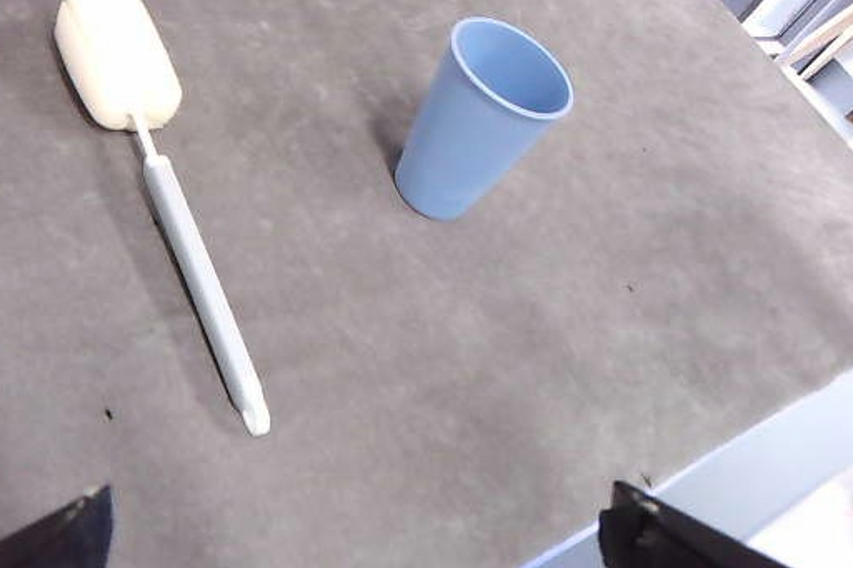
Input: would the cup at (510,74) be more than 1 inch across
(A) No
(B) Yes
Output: B
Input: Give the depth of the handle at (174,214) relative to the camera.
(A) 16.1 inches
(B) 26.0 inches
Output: A
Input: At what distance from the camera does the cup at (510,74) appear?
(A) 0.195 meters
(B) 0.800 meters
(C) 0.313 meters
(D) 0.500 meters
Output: D
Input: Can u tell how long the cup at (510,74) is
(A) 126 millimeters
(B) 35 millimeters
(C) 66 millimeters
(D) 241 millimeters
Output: A
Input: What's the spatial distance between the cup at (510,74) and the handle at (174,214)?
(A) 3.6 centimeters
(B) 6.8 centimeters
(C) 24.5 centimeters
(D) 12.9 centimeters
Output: C
